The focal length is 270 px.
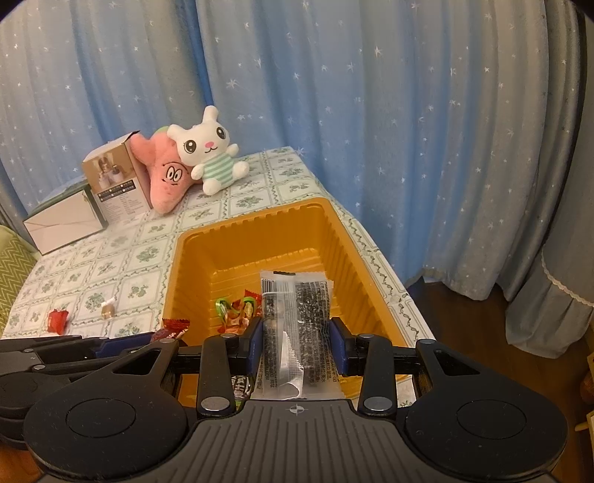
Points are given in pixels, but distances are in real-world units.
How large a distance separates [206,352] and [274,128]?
0.75 meters

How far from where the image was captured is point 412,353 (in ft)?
0.28

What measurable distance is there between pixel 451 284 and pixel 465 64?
93.3cm

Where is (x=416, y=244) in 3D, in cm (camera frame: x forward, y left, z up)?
(105.3, -48.7, 5.4)

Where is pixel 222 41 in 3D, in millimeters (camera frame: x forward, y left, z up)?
(533, 188, 550)

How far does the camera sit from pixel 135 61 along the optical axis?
584 millimetres

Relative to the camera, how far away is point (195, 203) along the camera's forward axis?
0.57m

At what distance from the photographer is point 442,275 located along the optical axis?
116.0 cm

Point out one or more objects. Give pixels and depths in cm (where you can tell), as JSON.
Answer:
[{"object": "red packet", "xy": [58, 320]}, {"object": "tray", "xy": [178, 261], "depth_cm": 32.7}]

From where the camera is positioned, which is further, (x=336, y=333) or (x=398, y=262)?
(x=398, y=262)

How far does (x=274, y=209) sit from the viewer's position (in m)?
0.38

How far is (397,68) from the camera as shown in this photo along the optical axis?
59.1 cm

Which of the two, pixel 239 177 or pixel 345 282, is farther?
pixel 239 177

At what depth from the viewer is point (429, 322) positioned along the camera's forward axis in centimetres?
109.2

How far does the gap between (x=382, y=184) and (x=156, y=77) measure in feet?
2.57

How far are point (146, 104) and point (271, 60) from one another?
417 mm

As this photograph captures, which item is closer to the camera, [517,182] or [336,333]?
[336,333]

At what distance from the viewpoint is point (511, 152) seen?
664 mm
